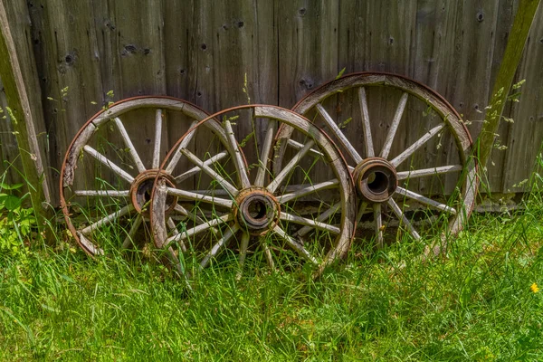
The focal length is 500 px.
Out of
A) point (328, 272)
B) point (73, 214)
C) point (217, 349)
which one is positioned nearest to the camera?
point (217, 349)

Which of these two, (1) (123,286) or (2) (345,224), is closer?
(1) (123,286)

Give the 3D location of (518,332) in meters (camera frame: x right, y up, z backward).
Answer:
(1.03, -0.63, -2.09)

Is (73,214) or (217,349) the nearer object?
(217,349)

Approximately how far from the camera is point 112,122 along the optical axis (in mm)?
3045

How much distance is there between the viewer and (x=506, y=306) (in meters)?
2.21

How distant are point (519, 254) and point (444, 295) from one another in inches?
18.6

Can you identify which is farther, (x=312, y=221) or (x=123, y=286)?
(x=312, y=221)

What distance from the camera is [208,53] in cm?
302

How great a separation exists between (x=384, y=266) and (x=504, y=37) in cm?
173

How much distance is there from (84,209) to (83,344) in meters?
1.22

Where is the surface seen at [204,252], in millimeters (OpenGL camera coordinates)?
(-376, -401, -2824)

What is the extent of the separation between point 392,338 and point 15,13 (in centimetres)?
268

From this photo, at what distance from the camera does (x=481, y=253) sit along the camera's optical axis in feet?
8.59

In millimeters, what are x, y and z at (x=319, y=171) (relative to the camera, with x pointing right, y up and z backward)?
(310, 62, -3264)

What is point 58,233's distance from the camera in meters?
3.09

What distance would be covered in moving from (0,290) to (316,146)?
1.81 m

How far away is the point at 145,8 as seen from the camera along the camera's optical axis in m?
2.92

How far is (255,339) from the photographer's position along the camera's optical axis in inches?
86.8

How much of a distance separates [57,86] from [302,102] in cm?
149

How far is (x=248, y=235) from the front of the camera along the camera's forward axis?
8.64 feet

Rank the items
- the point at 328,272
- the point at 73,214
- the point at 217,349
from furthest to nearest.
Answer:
the point at 73,214, the point at 328,272, the point at 217,349

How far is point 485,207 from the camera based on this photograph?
3.51 m
